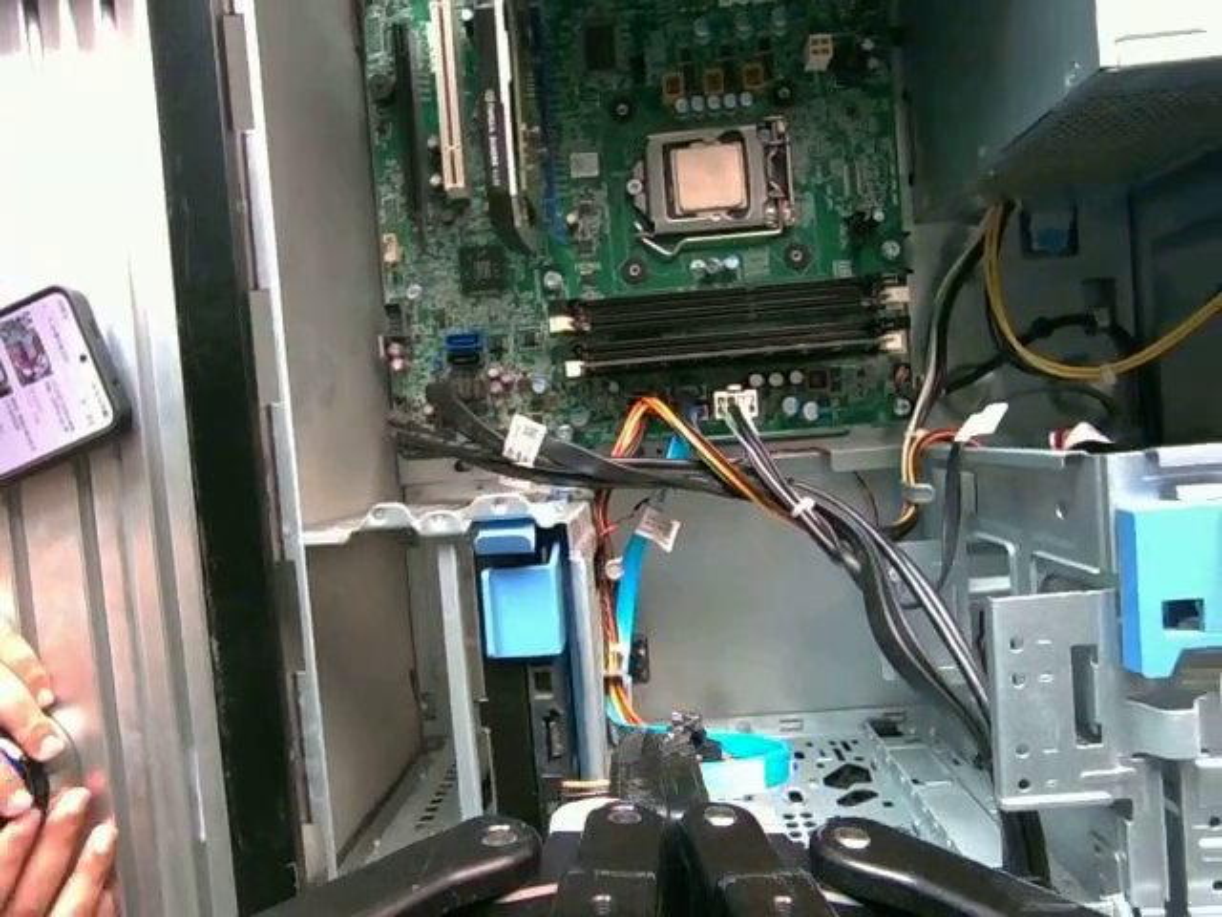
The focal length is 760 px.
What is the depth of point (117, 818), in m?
0.397
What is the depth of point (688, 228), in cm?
34.6
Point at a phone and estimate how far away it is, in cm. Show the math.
Position in the image: (48, 384)
Edge pixels: (8, 305), (69, 452)
Span in the image = sqrt((69 - 8)^2 + (452 - 305)^2) = 159 px
Real span: about 7.9 cm
Depth = focal length * real span / span in the image = 760 * 7.9 / 159 = 37.8 cm
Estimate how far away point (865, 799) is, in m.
0.304
